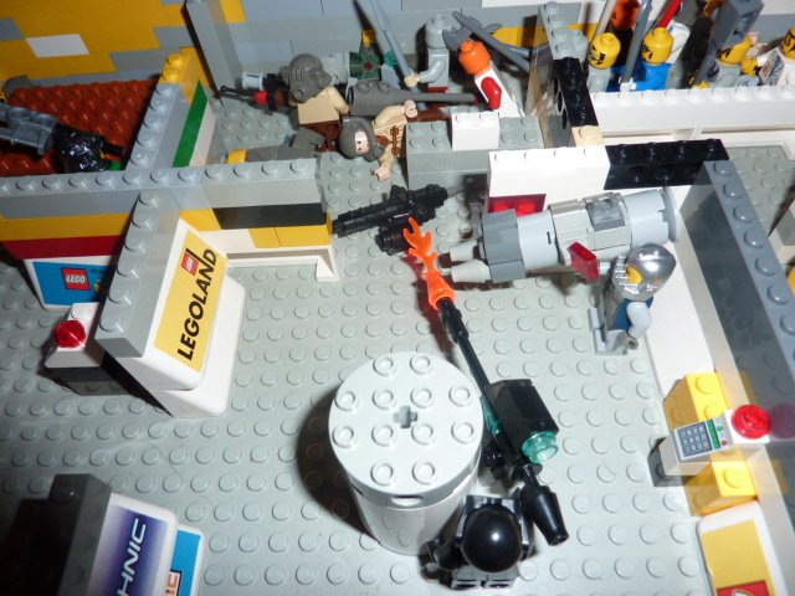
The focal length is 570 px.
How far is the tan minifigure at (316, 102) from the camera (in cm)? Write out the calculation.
Edges: (288, 65), (336, 148)
Actual span ≈ 3.7 cm
Span in the image = √((336 - 288)² + (148 - 65)²) = 96 px
Depth = focal length × actual span / span in the image = 570 × 3.7 / 96 = 22.0 cm
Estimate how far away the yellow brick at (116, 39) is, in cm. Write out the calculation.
Edges: (85, 43), (157, 38)
Actual span ≈ 3.0 cm
Span in the image = √((157 - 85)² + (43 - 38)²) = 72 px
Depth = focal length × actual span / span in the image = 570 × 3.0 / 72 = 23.8 cm
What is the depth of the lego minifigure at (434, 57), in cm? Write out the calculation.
Edges: (443, 16), (420, 84)
Actual span ≈ 2.9 cm
Span in the image = √((443 - 420)² + (84 - 16)²) = 72 px
Depth = focal length × actual span / span in the image = 570 × 2.9 / 72 = 23.0 cm
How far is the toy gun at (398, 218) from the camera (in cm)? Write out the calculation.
Edges: (341, 236), (436, 184)
Actual span ≈ 3.9 cm
Span in the image = √((436 - 341)² + (236 - 184)²) = 108 px
Depth = focal length × actual span / span in the image = 570 × 3.9 / 108 = 20.6 cm
